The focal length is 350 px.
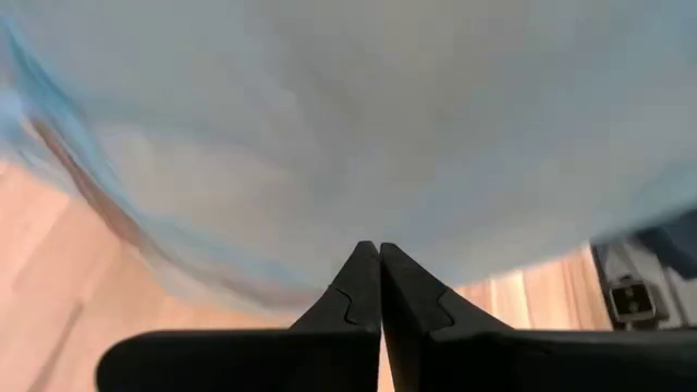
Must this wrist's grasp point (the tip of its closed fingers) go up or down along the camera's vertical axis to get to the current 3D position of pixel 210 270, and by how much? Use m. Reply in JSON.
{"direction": "down", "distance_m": 0.035}

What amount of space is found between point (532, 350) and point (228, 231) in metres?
0.260

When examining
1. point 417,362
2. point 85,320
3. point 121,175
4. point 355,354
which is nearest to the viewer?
point 355,354

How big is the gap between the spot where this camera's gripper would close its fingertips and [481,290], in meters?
0.308

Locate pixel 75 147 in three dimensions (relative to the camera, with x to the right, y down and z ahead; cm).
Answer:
(-20.3, -3.8, 25.7)

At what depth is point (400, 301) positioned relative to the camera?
0.247ft

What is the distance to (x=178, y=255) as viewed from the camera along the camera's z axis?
0.872ft

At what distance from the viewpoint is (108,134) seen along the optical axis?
254 mm

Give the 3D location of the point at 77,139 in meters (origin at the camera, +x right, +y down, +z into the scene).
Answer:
(-0.200, -0.043, 0.256)

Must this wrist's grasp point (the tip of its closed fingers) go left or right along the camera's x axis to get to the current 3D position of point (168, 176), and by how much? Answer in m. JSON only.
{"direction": "left", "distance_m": 0.146}

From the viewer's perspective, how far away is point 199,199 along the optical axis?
0.264 meters

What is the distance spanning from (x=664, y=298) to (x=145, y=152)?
56.2cm

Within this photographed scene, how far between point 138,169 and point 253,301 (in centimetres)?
13.1

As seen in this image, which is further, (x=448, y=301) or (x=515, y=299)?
(x=515, y=299)

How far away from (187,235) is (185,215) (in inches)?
0.63

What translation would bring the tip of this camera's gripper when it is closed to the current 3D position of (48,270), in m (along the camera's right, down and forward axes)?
(-0.212, 0.028, 0.123)

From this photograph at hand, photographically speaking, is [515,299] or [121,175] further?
[515,299]

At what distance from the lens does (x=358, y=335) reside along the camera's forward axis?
3.6 centimetres

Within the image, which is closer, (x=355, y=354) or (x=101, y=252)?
(x=355, y=354)

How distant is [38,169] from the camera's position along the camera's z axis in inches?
10.18

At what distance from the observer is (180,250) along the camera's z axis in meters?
0.266

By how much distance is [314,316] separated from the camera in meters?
0.062

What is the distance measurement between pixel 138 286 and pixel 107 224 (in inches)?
2.13

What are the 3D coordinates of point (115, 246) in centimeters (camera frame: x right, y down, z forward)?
(-17.2, 3.5, 25.6)

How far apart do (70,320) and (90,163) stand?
11.1 centimetres

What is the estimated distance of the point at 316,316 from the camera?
6.2cm

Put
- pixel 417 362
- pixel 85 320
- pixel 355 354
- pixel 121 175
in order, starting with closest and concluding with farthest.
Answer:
pixel 355 354 → pixel 417 362 → pixel 85 320 → pixel 121 175
